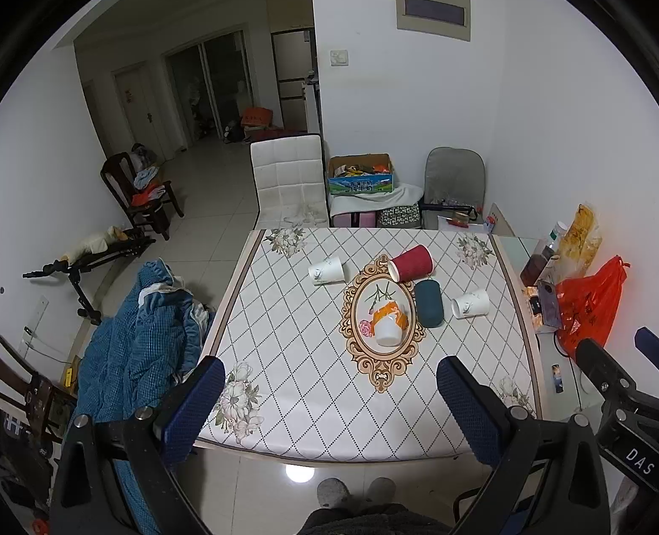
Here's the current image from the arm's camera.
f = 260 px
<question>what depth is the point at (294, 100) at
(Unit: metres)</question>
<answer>3.302 m</answer>
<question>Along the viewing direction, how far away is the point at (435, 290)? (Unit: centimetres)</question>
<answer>59.9 cm</answer>
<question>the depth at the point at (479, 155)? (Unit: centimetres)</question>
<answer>122.5 cm</answer>
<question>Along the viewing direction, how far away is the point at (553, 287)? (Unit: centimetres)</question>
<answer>55.4 cm</answer>
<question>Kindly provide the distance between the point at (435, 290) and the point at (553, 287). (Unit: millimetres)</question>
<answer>404 mm</answer>
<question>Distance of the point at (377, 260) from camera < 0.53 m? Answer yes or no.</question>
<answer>no</answer>
